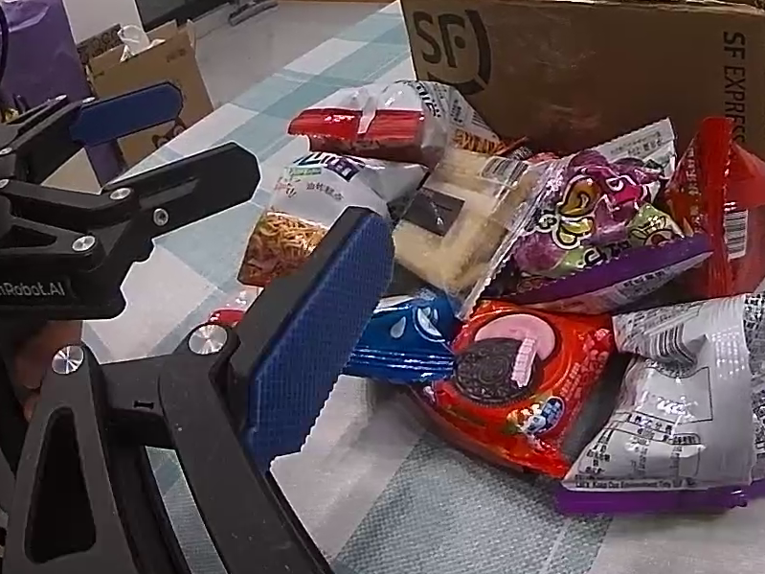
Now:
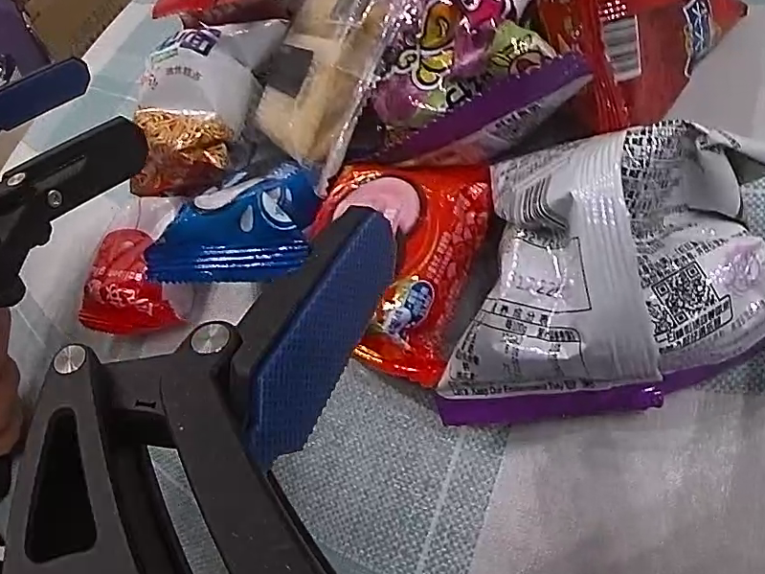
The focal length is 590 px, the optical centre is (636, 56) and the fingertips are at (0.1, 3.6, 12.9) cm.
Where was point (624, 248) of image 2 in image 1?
[743, 378]
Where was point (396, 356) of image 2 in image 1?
[525, 454]
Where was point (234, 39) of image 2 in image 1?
[375, 173]
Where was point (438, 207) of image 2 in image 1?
[570, 343]
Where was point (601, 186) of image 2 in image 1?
[729, 333]
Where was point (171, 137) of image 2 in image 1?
[306, 244]
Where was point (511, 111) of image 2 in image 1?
[640, 274]
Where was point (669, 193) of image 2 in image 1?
out of view
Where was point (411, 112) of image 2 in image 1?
[549, 265]
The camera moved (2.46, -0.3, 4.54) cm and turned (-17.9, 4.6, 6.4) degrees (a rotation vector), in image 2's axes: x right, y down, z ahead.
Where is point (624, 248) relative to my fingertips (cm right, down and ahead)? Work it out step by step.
In image 1: (743, 378)
Lens distortion: too large to triangulate
Depth ≈ 11.0 cm
Right of the camera = (x - centre x) × depth / focal length = (624 - 636) × 11.0 / 590 = -0.2 cm
Down from the camera = (y - centre y) × depth / focal length = (248 - 56) × 11.0 / 590 = 3.6 cm
Offset = (right, down, depth) - fingertips = (-0.2, 3.6, 11.0) - (0.1, 3.6, 12.9) = (-0.3, 0.0, -1.9) cm
Would the fingertips close on that exact spot? yes
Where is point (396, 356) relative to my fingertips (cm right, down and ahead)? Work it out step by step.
In image 1: (525, 454)
Lens distortion: too large to triangulate
Depth ≈ 12.3 cm
Right of the camera ≈ -5.9 cm
Down from the camera ≈ 7.4 cm
Offset = (right, down, depth) - fingertips = (-5.9, 7.4, 12.3) - (0.1, 3.6, 12.9) = (-6.0, 3.8, -0.6) cm
Would the fingertips close on that exact spot? no
